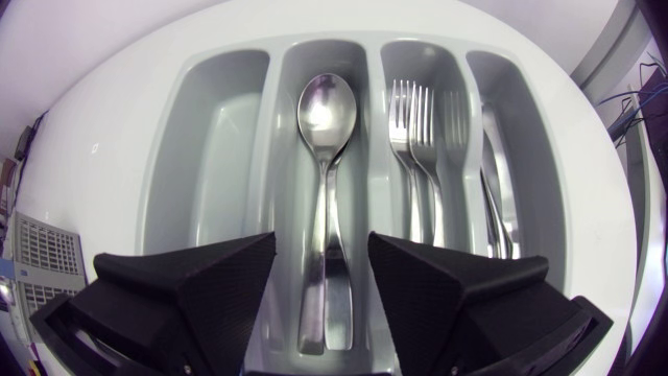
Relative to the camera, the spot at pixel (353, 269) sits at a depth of 6 in.
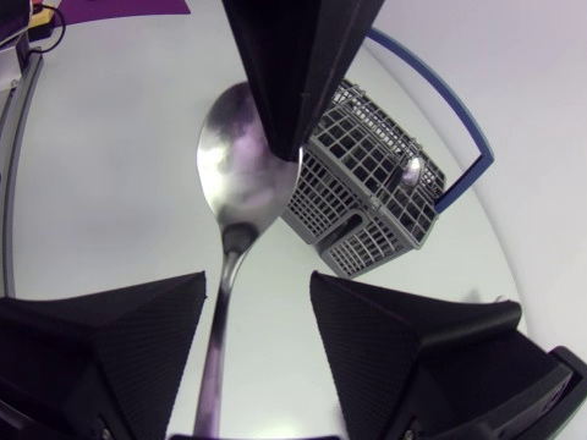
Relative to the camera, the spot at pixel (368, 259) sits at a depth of 11 in.
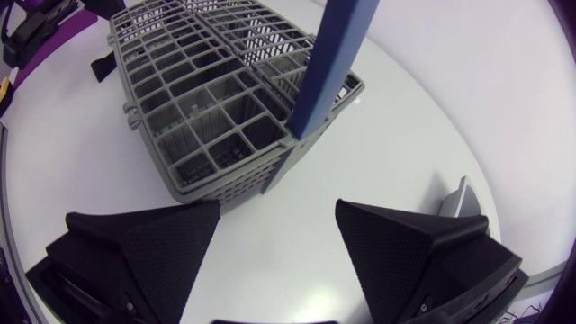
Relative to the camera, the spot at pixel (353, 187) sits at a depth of 9 in.
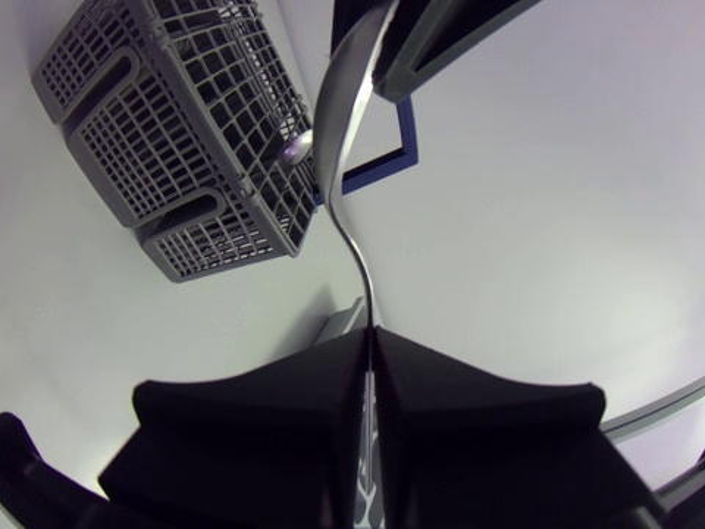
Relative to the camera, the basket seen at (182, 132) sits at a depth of 6 in.
